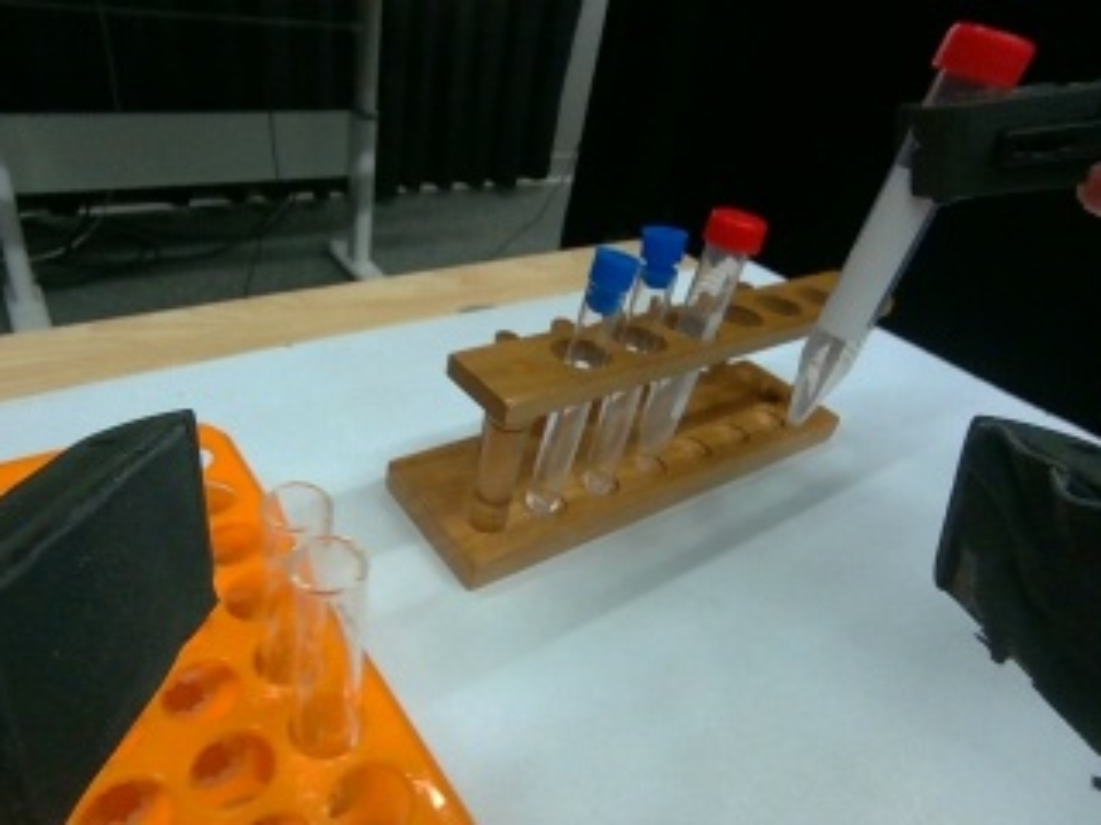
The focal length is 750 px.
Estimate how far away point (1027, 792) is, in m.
0.246
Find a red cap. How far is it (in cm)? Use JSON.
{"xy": [985, 56], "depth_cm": 18.6}
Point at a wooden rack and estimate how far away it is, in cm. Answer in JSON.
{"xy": [455, 482], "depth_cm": 31.1}
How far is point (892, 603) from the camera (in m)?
0.311
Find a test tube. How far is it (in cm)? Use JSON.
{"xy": [617, 266], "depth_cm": 25.4}
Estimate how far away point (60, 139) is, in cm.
144.7
